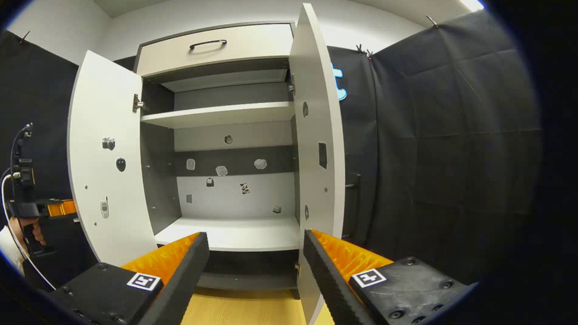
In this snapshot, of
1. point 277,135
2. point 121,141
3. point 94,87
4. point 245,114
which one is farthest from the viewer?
point 277,135

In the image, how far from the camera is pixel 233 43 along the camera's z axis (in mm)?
422

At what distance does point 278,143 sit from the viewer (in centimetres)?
75.9

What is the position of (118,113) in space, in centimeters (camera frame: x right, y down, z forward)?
(-40.6, -12.9, 31.9)

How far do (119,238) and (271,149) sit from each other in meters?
0.63

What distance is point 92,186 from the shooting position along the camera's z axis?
0.24m

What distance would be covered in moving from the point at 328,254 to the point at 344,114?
1.00 metres

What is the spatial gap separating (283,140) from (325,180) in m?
0.51

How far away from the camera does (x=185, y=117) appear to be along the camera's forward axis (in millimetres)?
459

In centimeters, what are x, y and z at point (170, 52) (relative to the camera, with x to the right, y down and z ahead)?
(-31.9, -34.8, 38.2)

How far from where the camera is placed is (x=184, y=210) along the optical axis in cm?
70.1

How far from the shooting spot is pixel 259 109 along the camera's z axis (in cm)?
49.2

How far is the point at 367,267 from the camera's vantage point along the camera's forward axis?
0.292 feet

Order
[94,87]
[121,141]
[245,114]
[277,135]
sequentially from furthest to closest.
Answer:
[277,135]
[245,114]
[121,141]
[94,87]

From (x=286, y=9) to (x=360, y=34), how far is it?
57.1 cm

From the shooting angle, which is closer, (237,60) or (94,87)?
(94,87)

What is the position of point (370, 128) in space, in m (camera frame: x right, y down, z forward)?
(0.485, -0.214, 1.048)

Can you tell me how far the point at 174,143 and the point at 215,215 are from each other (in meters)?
0.38

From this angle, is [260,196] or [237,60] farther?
[260,196]

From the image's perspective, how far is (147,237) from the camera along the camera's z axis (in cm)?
41.3

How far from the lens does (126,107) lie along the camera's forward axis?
0.34 m

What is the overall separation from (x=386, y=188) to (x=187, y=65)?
1.13 m

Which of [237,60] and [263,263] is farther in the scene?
[263,263]
